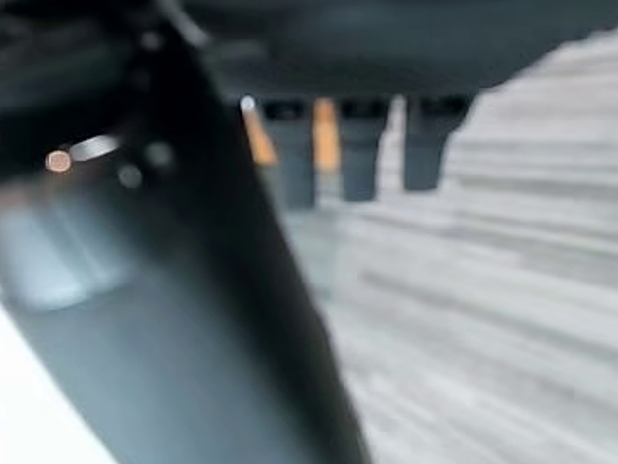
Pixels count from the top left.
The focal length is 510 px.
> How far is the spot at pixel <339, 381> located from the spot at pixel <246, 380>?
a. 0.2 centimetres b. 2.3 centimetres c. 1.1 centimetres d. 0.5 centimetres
b
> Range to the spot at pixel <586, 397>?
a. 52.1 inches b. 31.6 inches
b
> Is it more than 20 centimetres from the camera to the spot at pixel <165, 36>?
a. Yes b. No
b
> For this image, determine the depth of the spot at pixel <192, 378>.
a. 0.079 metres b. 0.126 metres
a
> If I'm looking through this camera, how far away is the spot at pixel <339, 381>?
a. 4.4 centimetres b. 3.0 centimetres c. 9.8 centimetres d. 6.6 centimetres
c
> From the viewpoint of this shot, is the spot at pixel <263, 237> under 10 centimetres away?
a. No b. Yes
b
